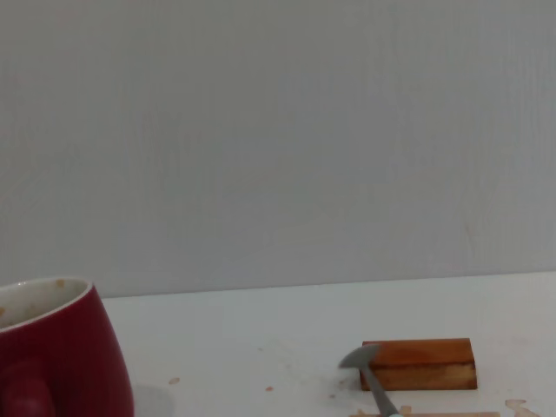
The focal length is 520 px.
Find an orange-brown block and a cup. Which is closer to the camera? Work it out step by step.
Orange-brown block: at (433, 364), depth: about 28.2 cm
Cup: at (62, 365), depth: about 22.6 cm
Depths: 22.6 < 28.2
Closer: cup
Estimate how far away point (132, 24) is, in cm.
42.6
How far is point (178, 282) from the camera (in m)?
0.495
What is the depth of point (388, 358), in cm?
29.4
